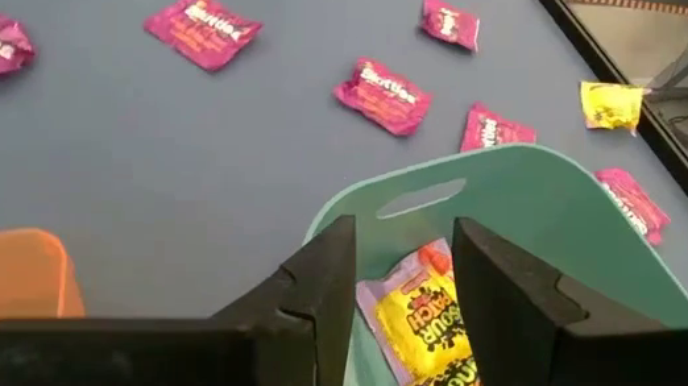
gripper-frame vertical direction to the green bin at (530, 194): down
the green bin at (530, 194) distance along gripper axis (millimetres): 145
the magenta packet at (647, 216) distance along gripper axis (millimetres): 265
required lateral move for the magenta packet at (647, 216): right
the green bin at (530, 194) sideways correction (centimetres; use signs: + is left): -9
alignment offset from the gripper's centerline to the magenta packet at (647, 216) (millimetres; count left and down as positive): -257, 141
